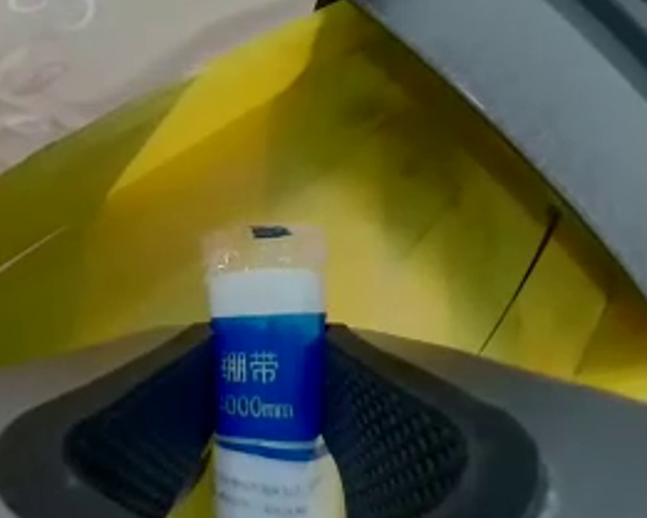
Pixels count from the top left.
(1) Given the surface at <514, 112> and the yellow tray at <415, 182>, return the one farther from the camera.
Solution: the yellow tray at <415, 182>
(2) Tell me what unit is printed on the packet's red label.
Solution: The label is blue, not red; it says mm.
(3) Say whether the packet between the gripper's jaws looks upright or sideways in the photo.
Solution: It looks upright in the photo.
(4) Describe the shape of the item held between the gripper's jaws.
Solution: It is roughly cylindrical, like a short tube.
